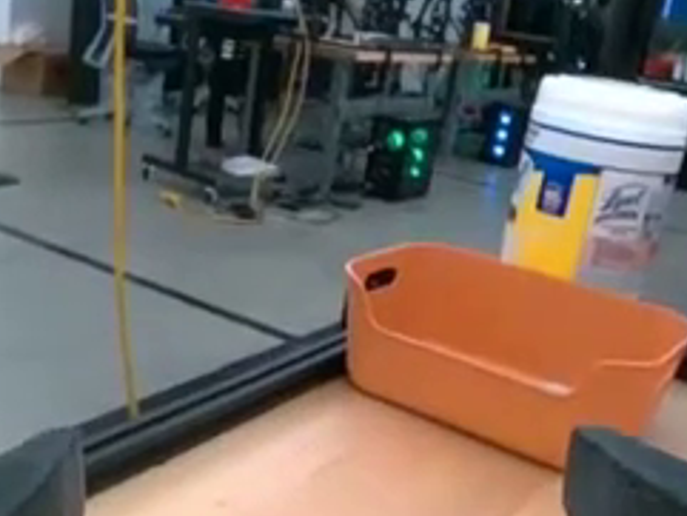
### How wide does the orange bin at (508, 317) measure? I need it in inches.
Best guess: 7.4 inches.

